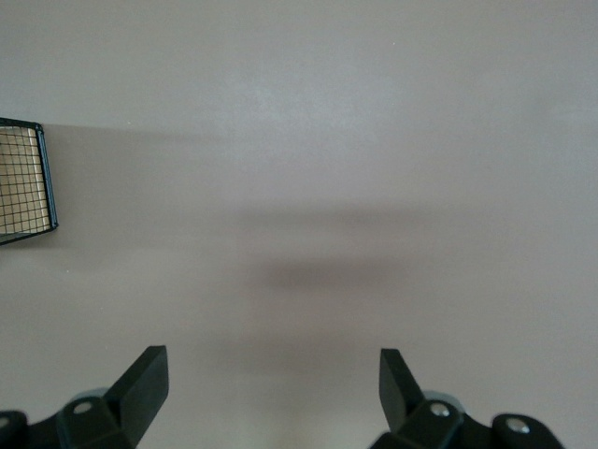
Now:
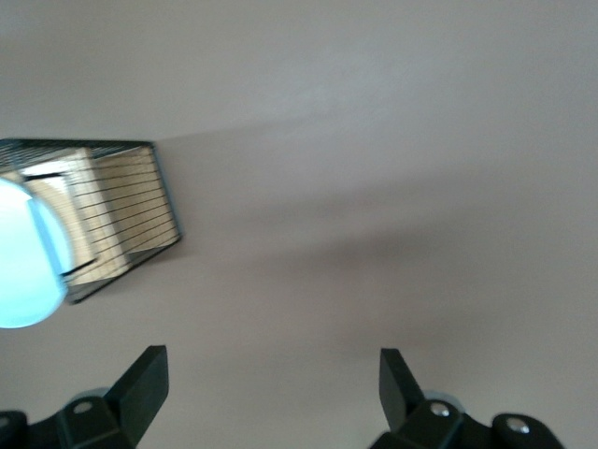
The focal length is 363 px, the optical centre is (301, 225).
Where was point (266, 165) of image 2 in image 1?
[156, 173]
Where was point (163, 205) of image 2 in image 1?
[39, 191]
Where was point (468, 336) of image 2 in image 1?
[323, 374]
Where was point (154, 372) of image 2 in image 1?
on the gripper
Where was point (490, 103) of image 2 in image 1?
[373, 162]
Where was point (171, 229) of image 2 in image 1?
[43, 217]
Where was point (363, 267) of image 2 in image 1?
[235, 292]
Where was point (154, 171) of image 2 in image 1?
[35, 155]
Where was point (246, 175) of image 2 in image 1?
[133, 179]
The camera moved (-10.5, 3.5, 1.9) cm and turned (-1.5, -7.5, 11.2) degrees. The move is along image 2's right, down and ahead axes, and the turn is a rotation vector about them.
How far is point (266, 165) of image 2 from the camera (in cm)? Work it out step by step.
Same point in image 1: (156, 173)
Lens distortion: small
With the camera's turn undone = (156, 173) rotated by (1.5, 7.5, -11.2) degrees = (200, 189)
Shift in x = 200 - 266 = -66 px
Pixels from centre = 200 - 301 = -101 px
Depth = (focal length * move right - pixels from centre * move ahead) / shift = (363 * (-10.5) - (-101) * 1.9) / (-66) = (-3811.5 - (-191.9)) / (-66) = -3619.6 / (-66) = 54.8 cm
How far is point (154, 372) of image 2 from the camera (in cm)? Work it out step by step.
Same point in image 1: it moves with the camera, so can't triangulate
Depth by eye ≈ 13.6 cm
